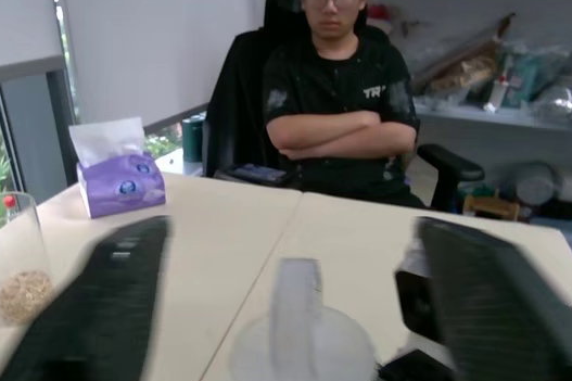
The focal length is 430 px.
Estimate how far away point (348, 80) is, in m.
1.122
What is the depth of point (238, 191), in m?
0.734
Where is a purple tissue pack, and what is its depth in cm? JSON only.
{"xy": [123, 183], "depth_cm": 63.2}
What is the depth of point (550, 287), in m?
0.071
